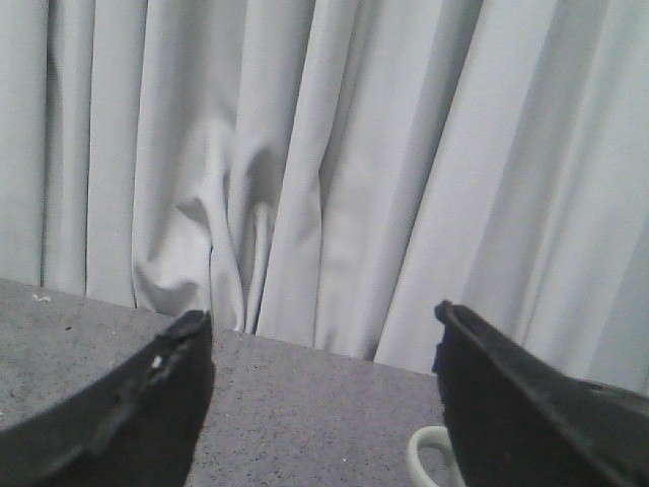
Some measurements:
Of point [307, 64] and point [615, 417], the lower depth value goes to point [615, 417].
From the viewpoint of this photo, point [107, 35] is five hundred eighty millimetres away.
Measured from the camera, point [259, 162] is six hundred seventeen millimetres away.
